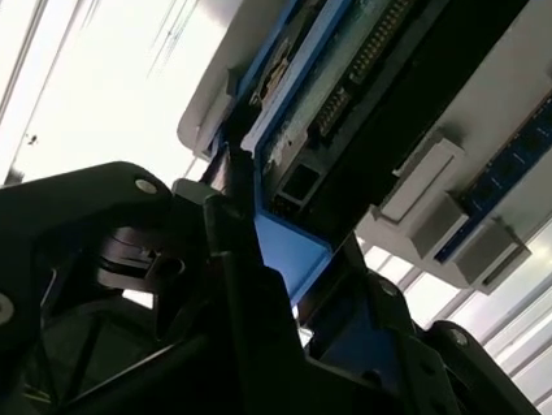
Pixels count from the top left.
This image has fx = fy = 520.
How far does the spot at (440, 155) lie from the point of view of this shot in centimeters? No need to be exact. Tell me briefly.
28 centimeters from the camera.
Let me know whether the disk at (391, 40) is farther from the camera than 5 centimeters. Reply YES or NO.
YES
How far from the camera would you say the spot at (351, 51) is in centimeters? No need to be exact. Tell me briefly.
Close to 12 centimeters.
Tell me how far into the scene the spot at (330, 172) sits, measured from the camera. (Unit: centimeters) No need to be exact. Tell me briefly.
I'd estimate 12 centimeters.
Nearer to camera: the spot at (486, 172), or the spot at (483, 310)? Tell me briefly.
Going with the spot at (486, 172).
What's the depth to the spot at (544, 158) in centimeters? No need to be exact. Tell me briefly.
Roughly 29 centimeters from the viewpoint.
